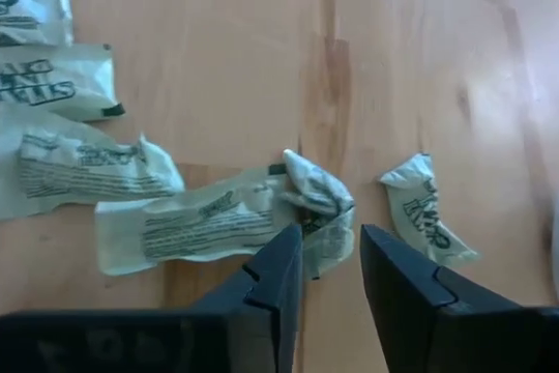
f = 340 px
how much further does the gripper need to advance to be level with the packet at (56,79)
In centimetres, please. 1.2
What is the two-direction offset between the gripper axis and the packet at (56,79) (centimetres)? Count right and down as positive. -8.7, -5.0
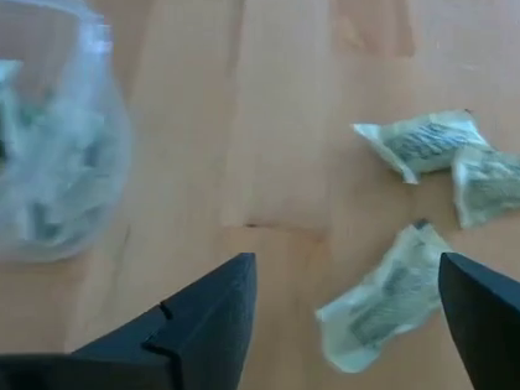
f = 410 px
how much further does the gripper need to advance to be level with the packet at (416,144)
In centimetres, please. 6.6
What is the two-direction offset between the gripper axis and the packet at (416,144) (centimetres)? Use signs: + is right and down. 2.9, -2.3
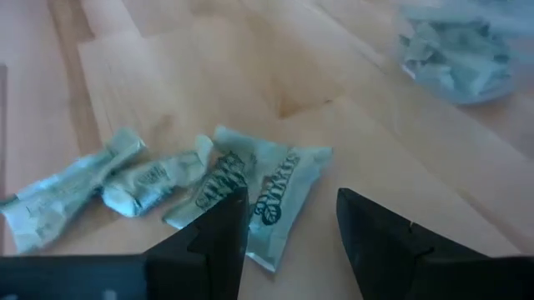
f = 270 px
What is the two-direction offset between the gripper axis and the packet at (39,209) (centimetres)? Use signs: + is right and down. -10.6, 0.5
